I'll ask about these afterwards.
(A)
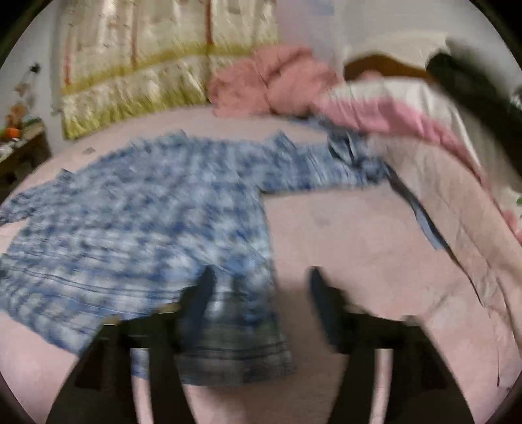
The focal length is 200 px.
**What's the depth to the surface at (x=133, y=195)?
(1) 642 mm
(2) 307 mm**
2

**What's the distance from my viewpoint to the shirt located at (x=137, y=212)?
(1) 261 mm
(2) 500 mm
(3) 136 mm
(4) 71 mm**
1

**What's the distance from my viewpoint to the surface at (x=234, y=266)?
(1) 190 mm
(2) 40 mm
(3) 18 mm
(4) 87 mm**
1

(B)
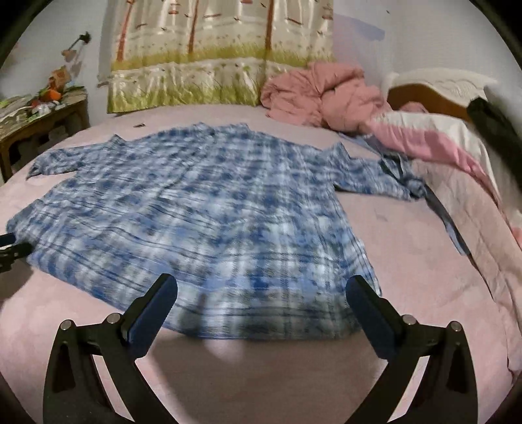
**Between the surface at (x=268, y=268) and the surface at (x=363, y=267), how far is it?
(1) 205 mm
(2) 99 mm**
2

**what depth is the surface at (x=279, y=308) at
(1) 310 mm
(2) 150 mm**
2

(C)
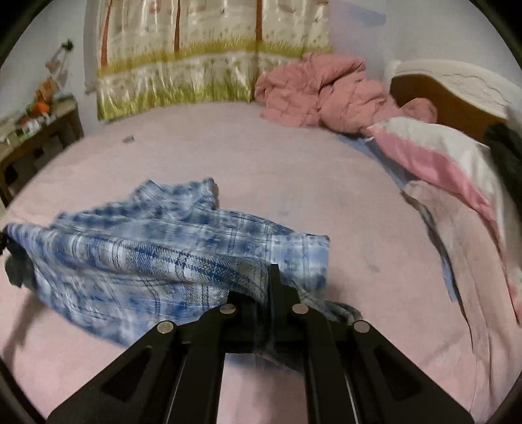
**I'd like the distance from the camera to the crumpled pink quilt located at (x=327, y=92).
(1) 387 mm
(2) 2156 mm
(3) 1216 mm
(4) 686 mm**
4

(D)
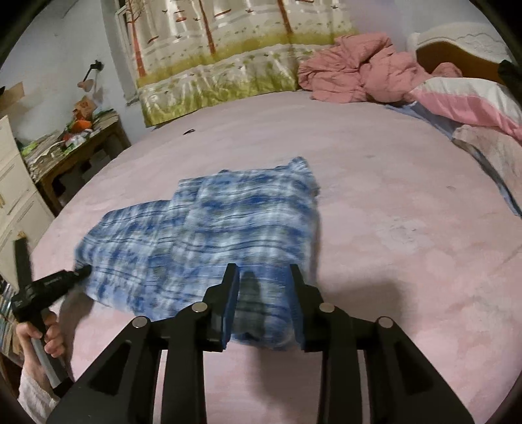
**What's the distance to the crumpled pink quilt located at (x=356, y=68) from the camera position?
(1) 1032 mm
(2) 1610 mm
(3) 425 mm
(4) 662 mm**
4

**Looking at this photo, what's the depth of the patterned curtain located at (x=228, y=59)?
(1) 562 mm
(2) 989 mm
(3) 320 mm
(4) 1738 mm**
2

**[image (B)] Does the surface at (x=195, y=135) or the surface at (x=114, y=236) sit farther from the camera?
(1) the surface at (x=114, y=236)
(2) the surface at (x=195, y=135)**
2

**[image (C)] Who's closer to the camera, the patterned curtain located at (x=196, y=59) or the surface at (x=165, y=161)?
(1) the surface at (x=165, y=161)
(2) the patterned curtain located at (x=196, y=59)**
1

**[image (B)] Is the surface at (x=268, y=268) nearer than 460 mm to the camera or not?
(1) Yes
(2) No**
1

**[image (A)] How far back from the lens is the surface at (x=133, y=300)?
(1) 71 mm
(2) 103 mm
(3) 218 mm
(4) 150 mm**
4

